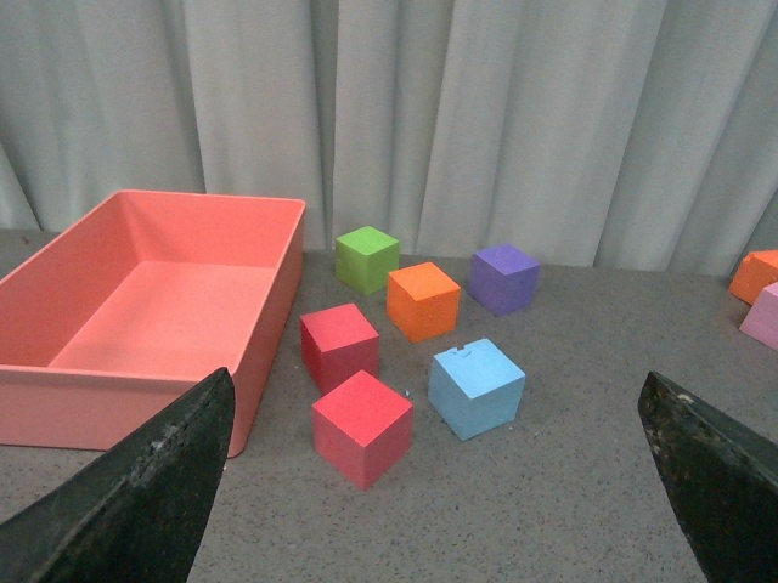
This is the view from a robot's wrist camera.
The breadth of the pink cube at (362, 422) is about 8.1 centimeters.
